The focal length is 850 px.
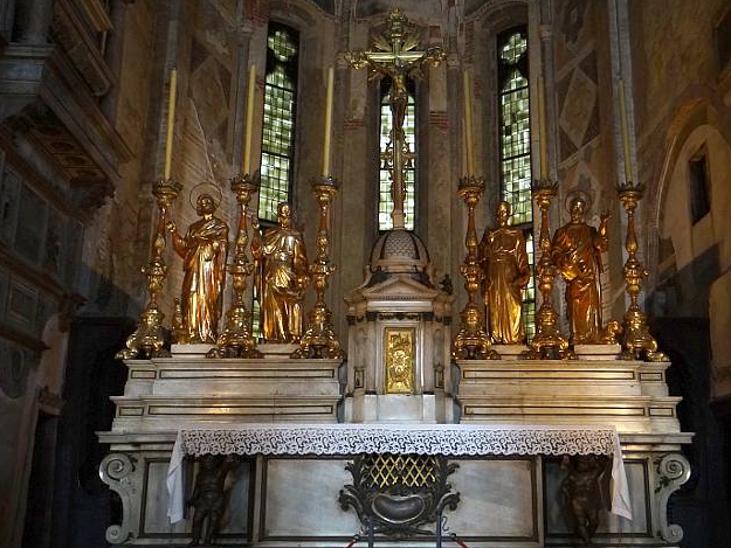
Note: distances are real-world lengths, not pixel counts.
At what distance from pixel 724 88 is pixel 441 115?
7.37 m

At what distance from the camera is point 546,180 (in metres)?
6.97

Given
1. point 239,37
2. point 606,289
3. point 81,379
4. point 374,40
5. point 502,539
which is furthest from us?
point 239,37

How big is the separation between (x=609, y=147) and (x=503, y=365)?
7186 millimetres

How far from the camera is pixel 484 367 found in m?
6.38

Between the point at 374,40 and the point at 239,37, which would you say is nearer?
the point at 374,40

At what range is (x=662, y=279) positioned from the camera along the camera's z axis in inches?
442

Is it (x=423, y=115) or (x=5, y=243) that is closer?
(x=5, y=243)

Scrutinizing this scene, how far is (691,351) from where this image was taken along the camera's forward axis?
32.0 ft

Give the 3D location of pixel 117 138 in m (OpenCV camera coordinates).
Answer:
(-2.85, -1.56, 9.91)

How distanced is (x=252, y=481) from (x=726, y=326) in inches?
219

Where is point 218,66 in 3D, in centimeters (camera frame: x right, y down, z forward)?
(-248, -351, 1448)

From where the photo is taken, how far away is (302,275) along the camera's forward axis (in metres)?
7.11

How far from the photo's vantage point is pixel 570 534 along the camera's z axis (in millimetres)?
6227

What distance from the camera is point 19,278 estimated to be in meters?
8.49

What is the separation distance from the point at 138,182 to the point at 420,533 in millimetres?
7677

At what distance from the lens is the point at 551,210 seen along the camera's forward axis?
1426 cm

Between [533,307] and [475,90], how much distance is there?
15.0ft

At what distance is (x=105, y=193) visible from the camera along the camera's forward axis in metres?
10.3

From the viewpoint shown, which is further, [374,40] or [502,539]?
[374,40]

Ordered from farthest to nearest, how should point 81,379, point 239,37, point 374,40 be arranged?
point 239,37
point 81,379
point 374,40

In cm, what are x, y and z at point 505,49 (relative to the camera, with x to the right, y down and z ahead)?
(275, -441, 1660)

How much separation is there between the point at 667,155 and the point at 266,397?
7048 millimetres
